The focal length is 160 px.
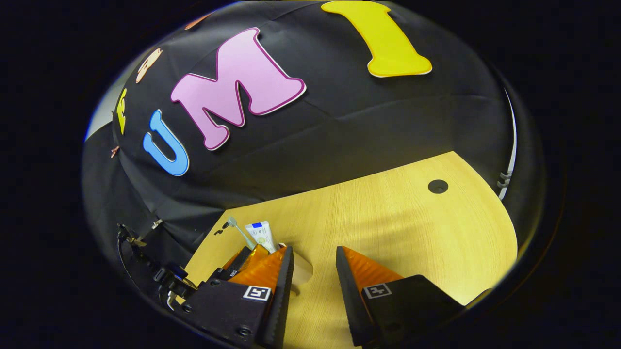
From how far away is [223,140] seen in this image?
0.41 meters

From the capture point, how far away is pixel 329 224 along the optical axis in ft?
1.28

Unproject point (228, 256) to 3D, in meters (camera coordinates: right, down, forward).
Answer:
(-0.307, 0.327, 0.446)

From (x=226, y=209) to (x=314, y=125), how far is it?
72.4 cm

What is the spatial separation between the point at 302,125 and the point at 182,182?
2.267ft

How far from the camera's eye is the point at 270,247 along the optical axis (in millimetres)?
237

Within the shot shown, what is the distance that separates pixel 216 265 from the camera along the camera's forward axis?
426 millimetres

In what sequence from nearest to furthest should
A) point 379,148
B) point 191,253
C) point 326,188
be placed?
1. point 379,148
2. point 326,188
3. point 191,253

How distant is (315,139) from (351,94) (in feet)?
0.53

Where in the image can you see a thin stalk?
(238,230)

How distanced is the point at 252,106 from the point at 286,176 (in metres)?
0.28

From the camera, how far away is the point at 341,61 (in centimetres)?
23.7

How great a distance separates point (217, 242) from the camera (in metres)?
0.57

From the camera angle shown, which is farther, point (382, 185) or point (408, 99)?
point (382, 185)

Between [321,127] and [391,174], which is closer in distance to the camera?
[321,127]

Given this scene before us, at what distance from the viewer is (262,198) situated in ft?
2.07

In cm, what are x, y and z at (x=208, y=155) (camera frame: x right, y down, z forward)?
(-36.4, -9.3, 45.7)

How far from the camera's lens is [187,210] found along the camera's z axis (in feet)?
2.44
